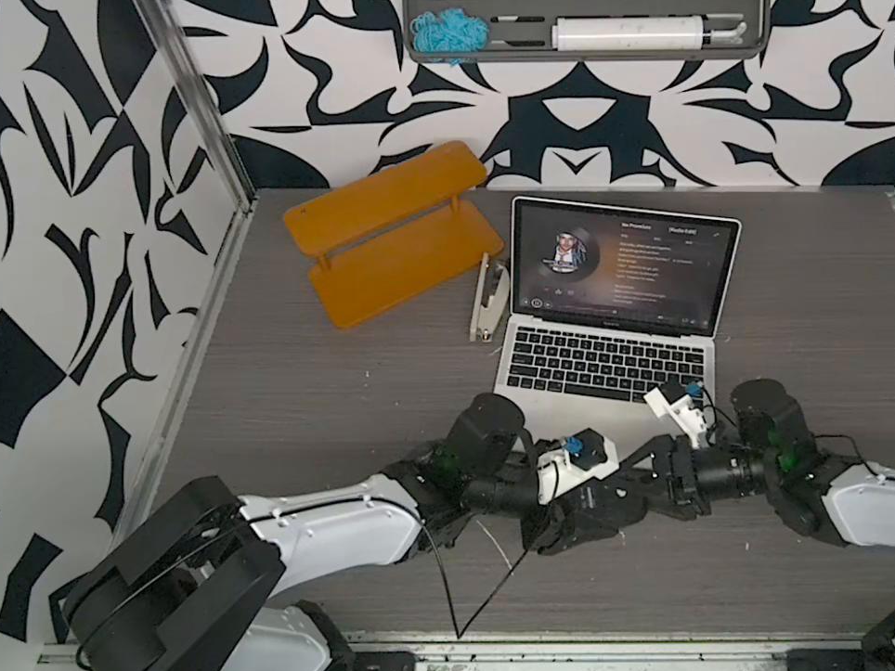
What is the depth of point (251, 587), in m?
0.432
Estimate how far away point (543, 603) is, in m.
0.806
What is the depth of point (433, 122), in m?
1.153
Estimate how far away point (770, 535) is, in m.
0.858
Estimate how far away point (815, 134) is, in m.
1.174
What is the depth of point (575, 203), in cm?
93.0
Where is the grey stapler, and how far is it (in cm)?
(493, 285), 107.0 cm
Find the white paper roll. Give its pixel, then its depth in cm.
(668, 37), 91.5 cm
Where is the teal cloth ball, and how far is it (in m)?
(455, 33), 0.921 m
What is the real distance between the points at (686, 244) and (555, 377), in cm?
25.7
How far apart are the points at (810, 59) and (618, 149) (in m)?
0.330
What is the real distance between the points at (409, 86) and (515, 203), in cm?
31.1
